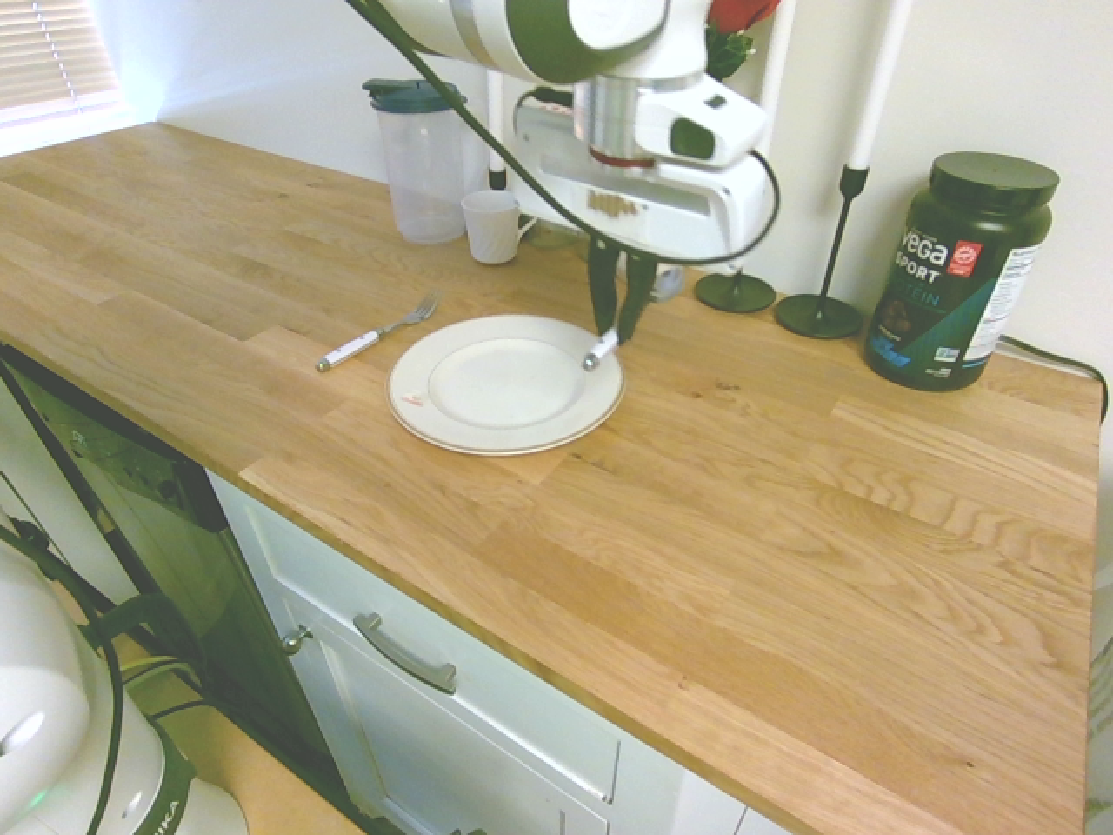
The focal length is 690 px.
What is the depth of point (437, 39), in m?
0.406
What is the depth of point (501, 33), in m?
0.358
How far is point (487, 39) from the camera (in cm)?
36.9
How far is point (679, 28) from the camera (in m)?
0.421
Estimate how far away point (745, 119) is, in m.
0.444
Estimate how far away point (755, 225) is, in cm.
48.8
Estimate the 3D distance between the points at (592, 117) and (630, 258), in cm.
11.8
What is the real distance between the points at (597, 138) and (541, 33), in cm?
12.0
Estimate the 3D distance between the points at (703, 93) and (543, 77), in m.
0.131
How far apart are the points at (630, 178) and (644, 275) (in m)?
0.079
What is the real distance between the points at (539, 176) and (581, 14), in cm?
19.3
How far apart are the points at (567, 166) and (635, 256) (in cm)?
8.5
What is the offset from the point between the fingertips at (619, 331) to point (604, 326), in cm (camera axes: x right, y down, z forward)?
-1.4, -0.4, -0.8
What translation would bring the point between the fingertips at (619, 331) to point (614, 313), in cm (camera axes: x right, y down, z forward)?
-0.5, -1.4, -1.0
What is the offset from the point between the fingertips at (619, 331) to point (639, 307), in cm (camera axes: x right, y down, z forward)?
1.3, -1.7, -2.8
